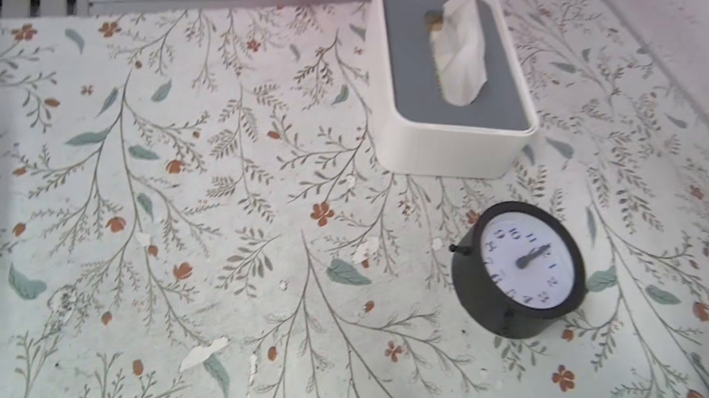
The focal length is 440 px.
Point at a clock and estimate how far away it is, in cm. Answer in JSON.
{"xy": [517, 257], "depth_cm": 32.3}
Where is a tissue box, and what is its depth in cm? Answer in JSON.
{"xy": [433, 138], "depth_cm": 34.2}
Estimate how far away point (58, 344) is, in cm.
26.3
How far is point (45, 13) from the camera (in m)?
0.41
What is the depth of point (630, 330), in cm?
34.6
